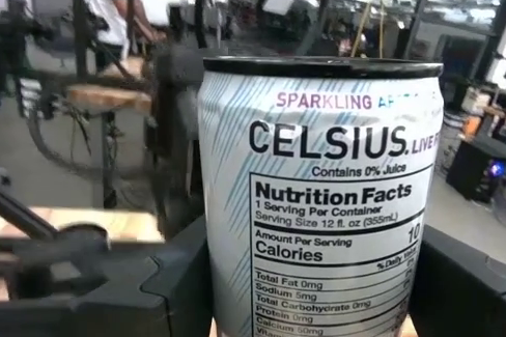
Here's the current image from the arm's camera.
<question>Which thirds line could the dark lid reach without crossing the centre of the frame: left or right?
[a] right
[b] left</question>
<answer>a</answer>
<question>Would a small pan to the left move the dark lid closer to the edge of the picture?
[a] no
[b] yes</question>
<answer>b</answer>
